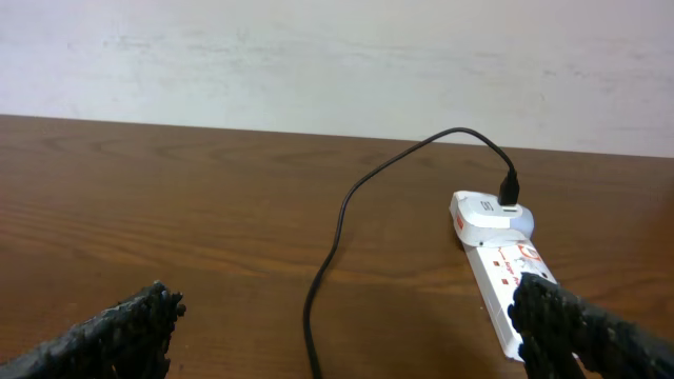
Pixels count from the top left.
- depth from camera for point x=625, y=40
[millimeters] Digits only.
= 503
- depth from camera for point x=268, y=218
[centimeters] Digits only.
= 40.3
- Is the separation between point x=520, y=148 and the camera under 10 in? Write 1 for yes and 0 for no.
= 0
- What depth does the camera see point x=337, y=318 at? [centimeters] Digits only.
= 28.5
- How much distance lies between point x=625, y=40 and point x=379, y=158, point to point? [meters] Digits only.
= 0.401
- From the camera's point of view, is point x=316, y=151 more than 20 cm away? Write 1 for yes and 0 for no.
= 1
